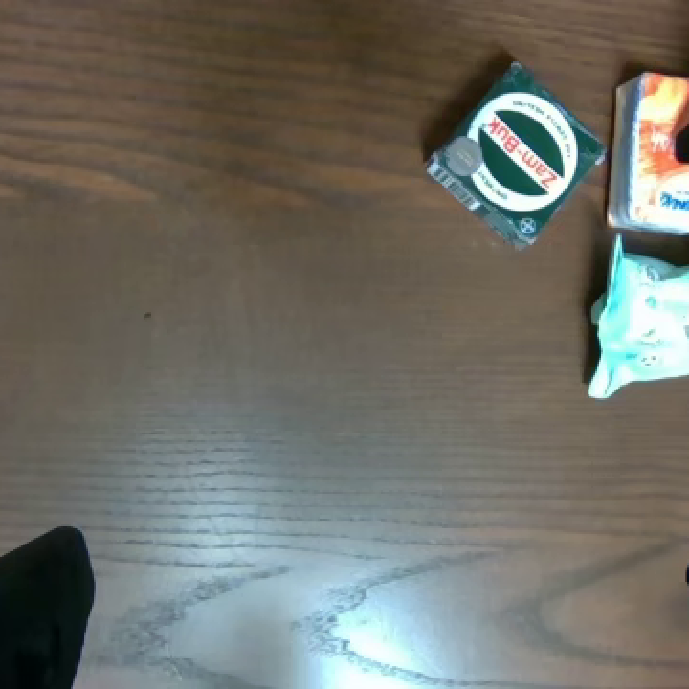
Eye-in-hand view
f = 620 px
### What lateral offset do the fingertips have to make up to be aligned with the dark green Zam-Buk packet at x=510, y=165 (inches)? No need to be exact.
2 inches to the right, roughly.

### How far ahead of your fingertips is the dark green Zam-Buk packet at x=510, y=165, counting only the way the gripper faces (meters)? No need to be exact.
Approx. 0.23 meters.

